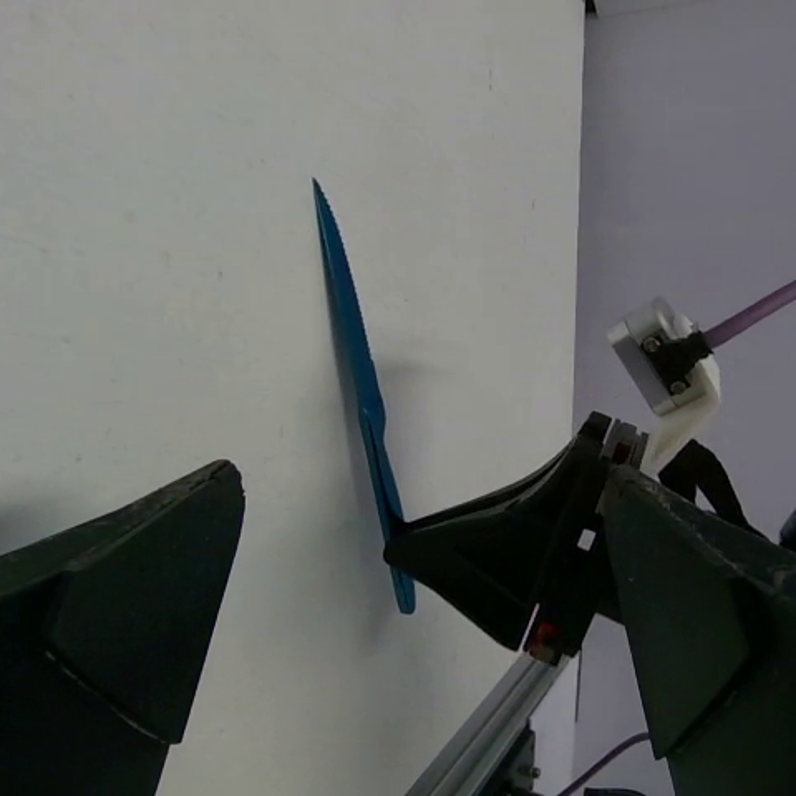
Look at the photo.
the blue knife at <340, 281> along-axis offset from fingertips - 15.2 cm
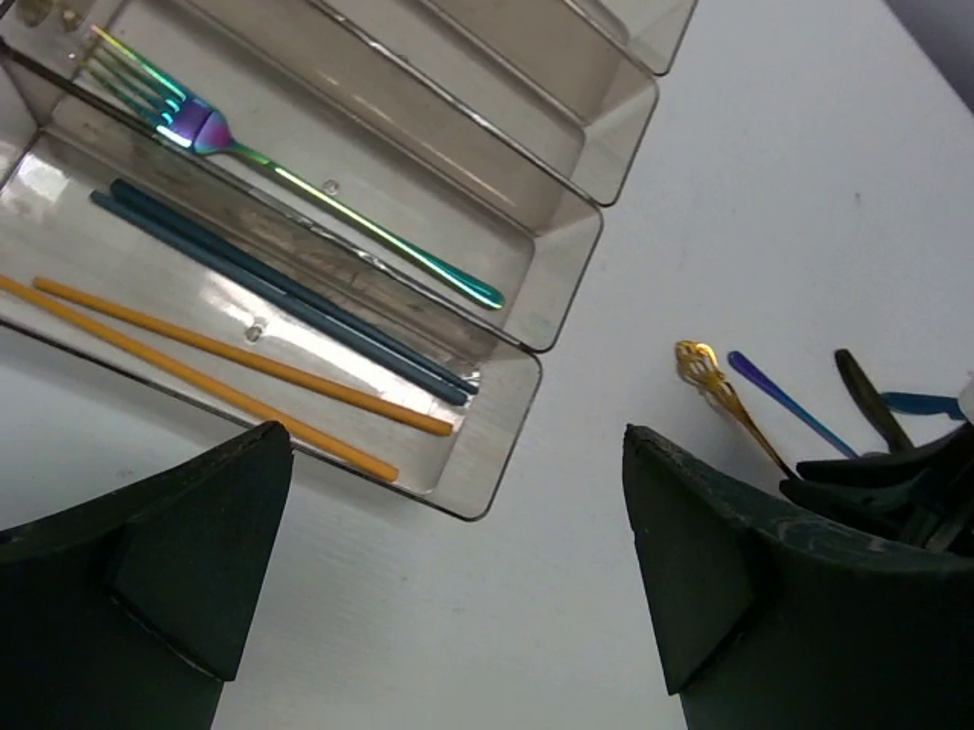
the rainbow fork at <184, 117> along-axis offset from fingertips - 16.3 cm
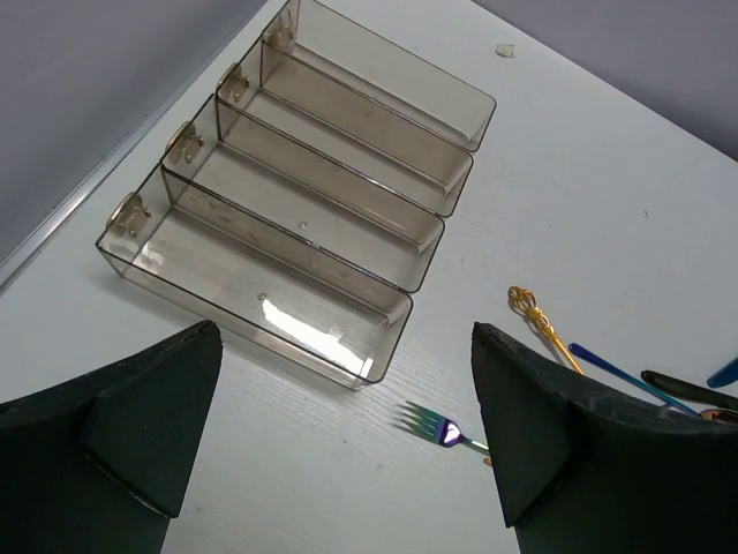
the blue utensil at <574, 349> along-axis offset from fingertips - 15.2 cm
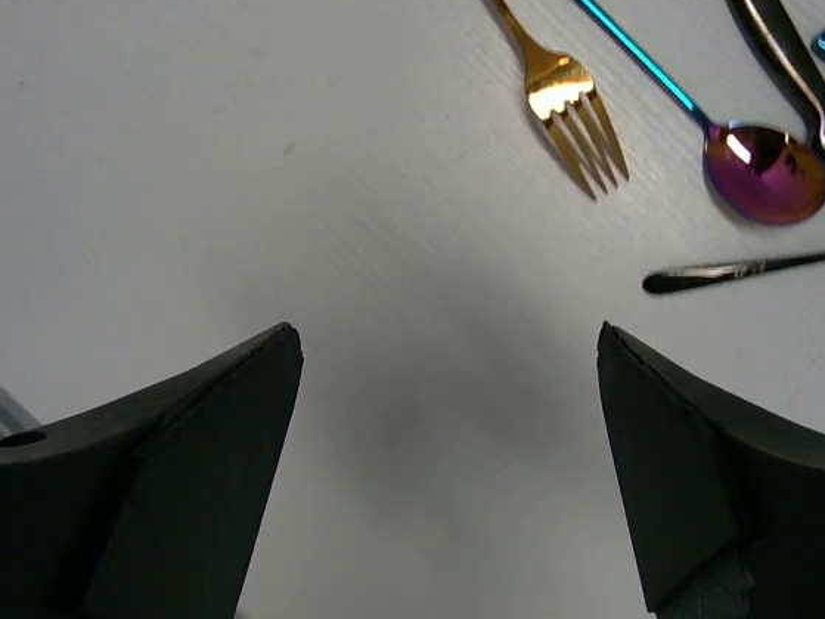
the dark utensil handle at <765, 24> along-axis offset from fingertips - 16.0 cm
